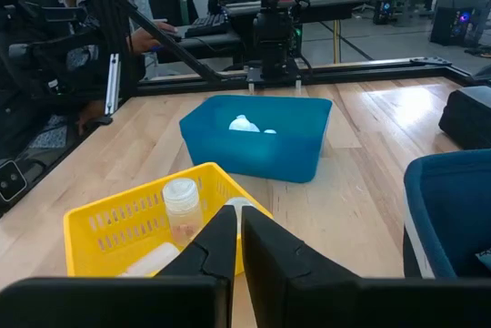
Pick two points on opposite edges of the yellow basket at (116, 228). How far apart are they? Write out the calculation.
Actual size: about 6.4 cm
Edges: (147, 184), (168, 242)
Size in pixels = sqrt((168 - 147)^2 + (242 - 184)^2) = 62 px
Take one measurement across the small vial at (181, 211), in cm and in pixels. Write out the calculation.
Actual size: about 3.0 cm
Edges: (167, 214), (200, 208)
Size in pixels = sqrt((200 - 167)^2 + (214 - 208)^2) = 34 px
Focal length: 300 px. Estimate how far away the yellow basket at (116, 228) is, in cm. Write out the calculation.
Depth = focal length * actual size / size in pixels = 300 * 6.4 / 62 = 31.0 cm
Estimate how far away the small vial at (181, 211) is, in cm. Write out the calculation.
Depth = focal length * actual size / size in pixels = 300 * 3.0 / 34 = 26.5 cm
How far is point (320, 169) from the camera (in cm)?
38.3
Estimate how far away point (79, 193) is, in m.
0.396
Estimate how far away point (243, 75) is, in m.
0.746
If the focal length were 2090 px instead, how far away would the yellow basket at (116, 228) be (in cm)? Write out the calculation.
Depth = focal length * actual size / size in pixels = 2090 * 6.4 / 62 = 215.7 cm
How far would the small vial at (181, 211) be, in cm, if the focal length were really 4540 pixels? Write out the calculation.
Depth = focal length * actual size / size in pixels = 4540 * 3.0 / 34 = 400.6 cm
